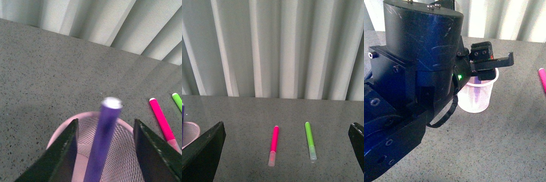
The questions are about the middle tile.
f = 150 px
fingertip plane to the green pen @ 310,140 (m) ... 0.225
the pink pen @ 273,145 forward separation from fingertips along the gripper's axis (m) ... 0.206
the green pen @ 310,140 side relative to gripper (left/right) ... right
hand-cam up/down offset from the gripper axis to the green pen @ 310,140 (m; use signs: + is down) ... +0.261
